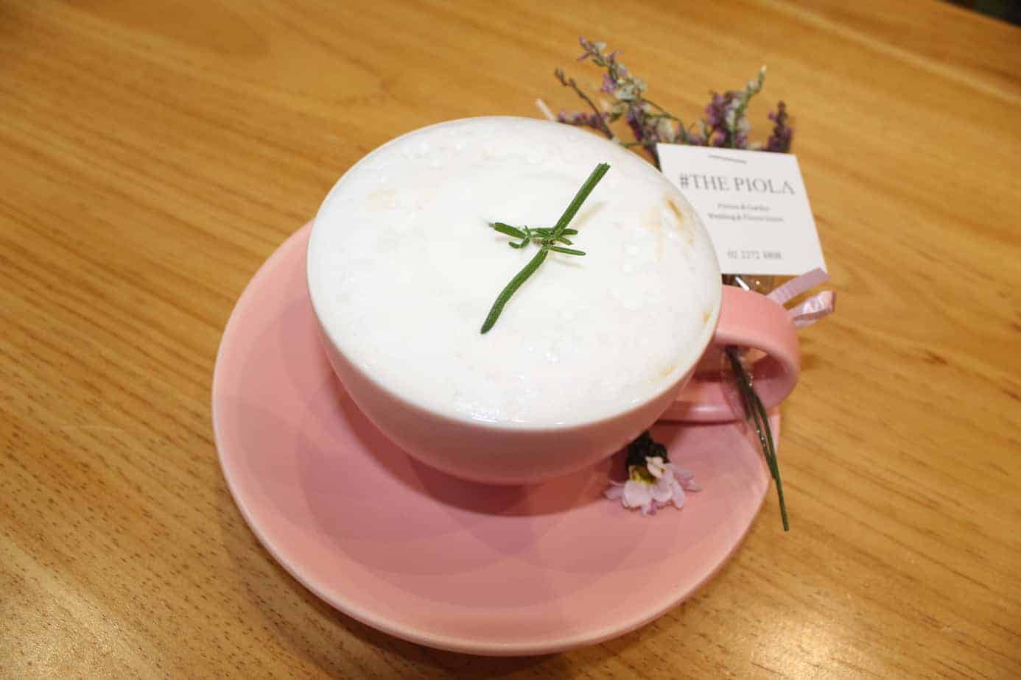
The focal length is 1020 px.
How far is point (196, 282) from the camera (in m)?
0.35
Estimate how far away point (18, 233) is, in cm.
35.7
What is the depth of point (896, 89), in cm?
45.2
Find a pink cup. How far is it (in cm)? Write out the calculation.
Location: (582, 436)
Opposite edges: (328, 355), (795, 351)
Size in pixels = sqrt((795 - 328)^2 + (355 - 351)^2) = 467 px
Physical size ≈ 11.7 cm
Depth = focal length * physical size / size in pixels = 1020 * 11.7 / 467 = 25.6 cm
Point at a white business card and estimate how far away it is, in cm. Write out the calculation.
Location: (748, 207)
Opposite edges: (661, 144), (824, 268)
Size in pixels = sqrt((824 - 661)^2 + (268 - 144)^2) = 205 px
Physical size ≈ 7.0 cm
Depth = focal length * physical size / size in pixels = 1020 * 7.0 / 205 = 34.8 cm
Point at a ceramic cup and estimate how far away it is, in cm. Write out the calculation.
Location: (552, 324)
Opposite edges: (307, 255), (798, 365)
Size in pixels = sqrt((798 - 307)^2 + (365 - 255)^2) = 503 px
Physical size ≈ 12.5 cm
Depth = focal length * physical size / size in pixels = 1020 * 12.5 / 503 = 25.3 cm
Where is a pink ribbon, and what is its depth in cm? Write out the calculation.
Location: (809, 304)
Opposite edges: (766, 296), (835, 298)
Size in pixels = sqrt((835 - 766)^2 + (298 - 296)^2) = 69 px
Physical size ≈ 2.2 cm
Depth = focal length * physical size / size in pixels = 1020 * 2.2 / 69 = 32.5 cm
